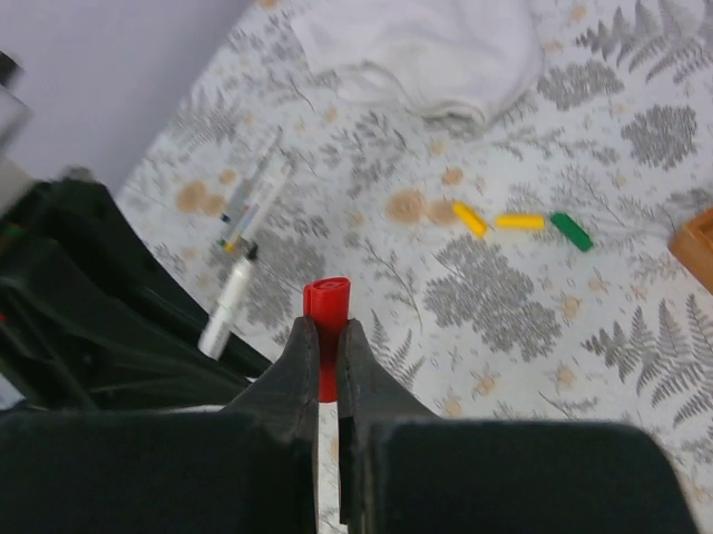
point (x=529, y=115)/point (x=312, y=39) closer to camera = point (x=529, y=115)
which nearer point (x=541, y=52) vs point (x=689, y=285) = point (x=689, y=285)
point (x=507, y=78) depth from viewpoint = 46.0 centimetres
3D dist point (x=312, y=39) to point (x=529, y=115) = 28.3 centimetres
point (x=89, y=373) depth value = 20.5 centimetres
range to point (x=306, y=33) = 59.7 centimetres
